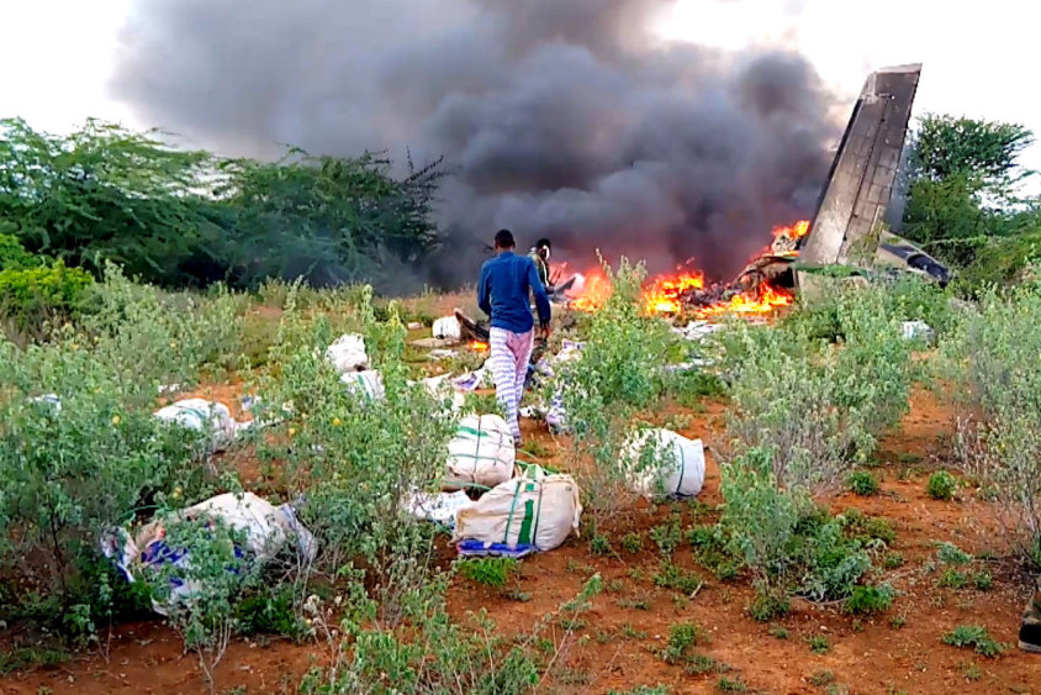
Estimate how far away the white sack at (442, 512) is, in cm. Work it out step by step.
Endpoints: (403, 504), (472, 502)
Real span ≈ 33.5 cm
Span in pixels = sqrt((472 - 403)^2 + (504 - 502)^2) = 69 px
Focal length ≈ 930 px
Depth = focal length * real span / span in pixels = 930 * 33.5 / 69 = 451.5 cm
